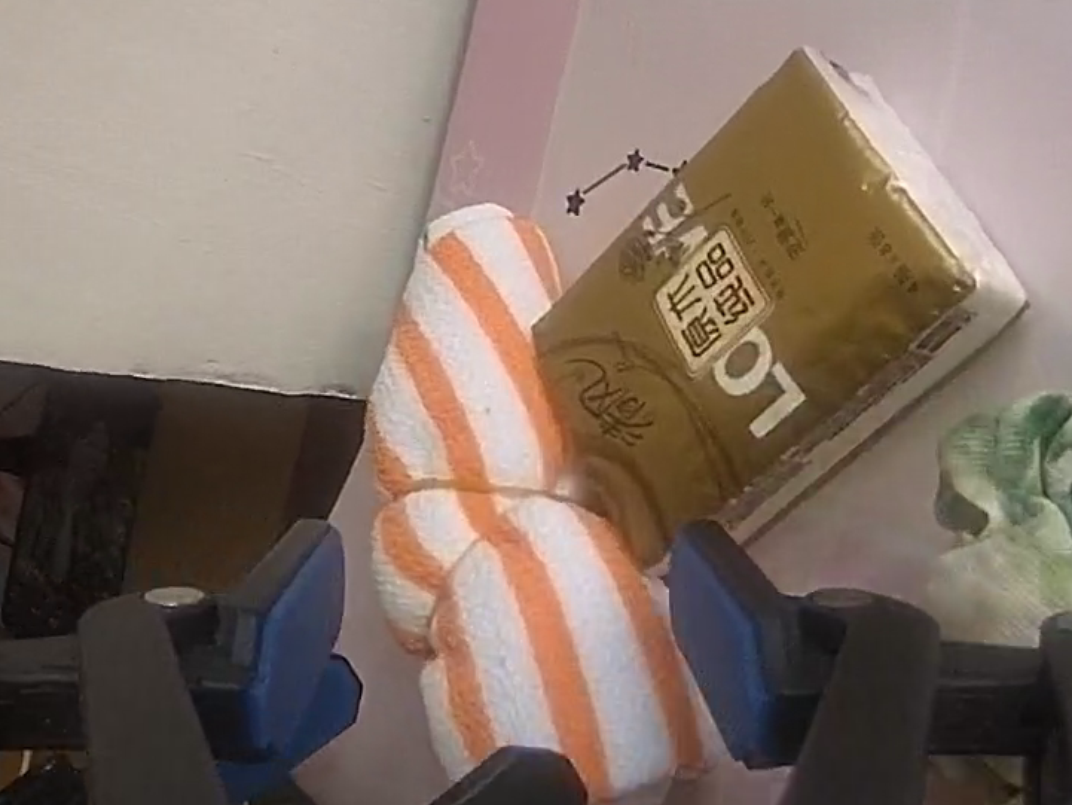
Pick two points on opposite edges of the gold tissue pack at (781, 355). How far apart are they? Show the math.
Physical span ≈ 5.5 cm
Edge pixels: (649, 199), (859, 448)
Span in the image = sqrt((859 - 649)^2 + (448 - 199)^2) = 326 px
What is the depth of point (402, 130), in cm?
29.3
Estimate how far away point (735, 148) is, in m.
0.179
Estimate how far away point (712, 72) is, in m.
0.222
